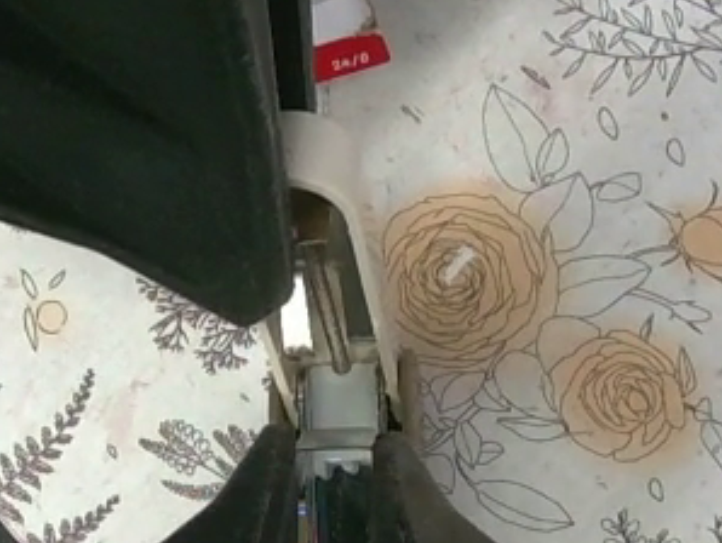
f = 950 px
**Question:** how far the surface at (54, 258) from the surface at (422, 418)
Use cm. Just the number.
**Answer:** 9.0

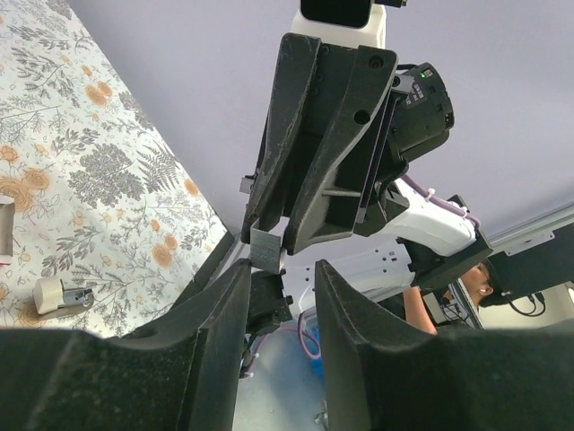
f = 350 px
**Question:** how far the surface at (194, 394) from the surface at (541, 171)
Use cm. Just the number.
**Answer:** 85.1

